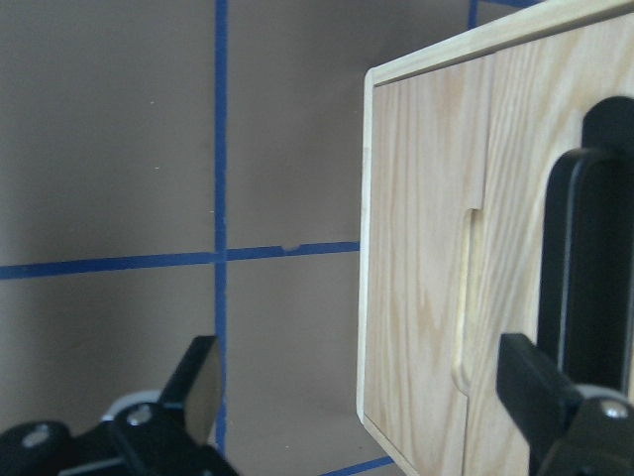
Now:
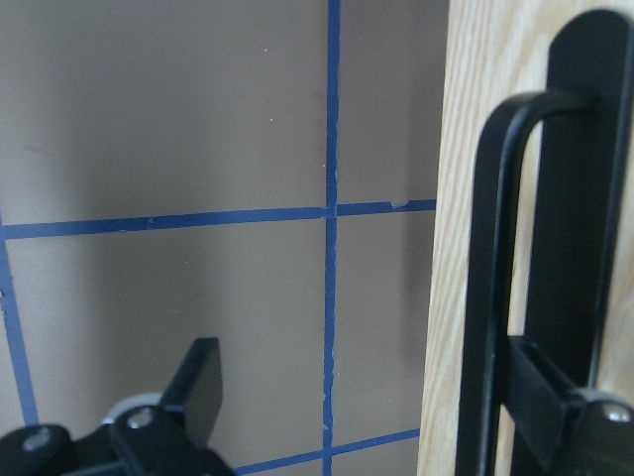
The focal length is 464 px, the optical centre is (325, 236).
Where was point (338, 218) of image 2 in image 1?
[227, 263]
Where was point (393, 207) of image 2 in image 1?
[285, 251]
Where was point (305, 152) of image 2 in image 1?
[193, 198]
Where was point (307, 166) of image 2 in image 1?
[195, 212]
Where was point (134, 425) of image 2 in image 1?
on the gripper
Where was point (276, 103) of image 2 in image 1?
[162, 151]
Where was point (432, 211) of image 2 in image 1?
[323, 257]
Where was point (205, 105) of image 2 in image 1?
[88, 152]
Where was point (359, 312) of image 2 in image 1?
[252, 357]
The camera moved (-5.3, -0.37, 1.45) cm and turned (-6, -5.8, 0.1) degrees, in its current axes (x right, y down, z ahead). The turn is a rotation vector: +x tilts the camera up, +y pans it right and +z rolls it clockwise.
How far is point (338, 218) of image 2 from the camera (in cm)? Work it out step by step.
In image 1: (227, 263)
Lens distortion: small
Corrected for the turn = (227, 263) rotated by (6, 5.8, -0.1) degrees = (275, 214)
Disparity in x = 275 − 338 = -63 px
Pixels from centre = 275 − 325 = -50 px
Depth = (focal length × move right − pixels from centre × move ahead) ÷ disparity = (464 × (-5.3) − (-50) × 1.45) ÷ (-63) = (-2459.2 − (-72.5)) ÷ (-63) = -2386.7 ÷ (-63) = 37.9 cm
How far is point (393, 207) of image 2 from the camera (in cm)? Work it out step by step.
In image 1: (285, 251)
Lens distortion: small
Corrected for the turn = (285, 251) rotated by (6, 5.8, -0.1) degrees = (332, 202)
Disparity in x = 332 − 393 = -61 px
Pixels from centre = 332 − 325 = 7 px
Depth = (focal length × move right − pixels from centre × move ahead) ÷ disparity = (464 × (-5.3) − 7 × 1.45) ÷ (-61) = (-2459.2 − 10.15) ÷ (-61) = -2469.35 ÷ (-61) = 40.5 cm
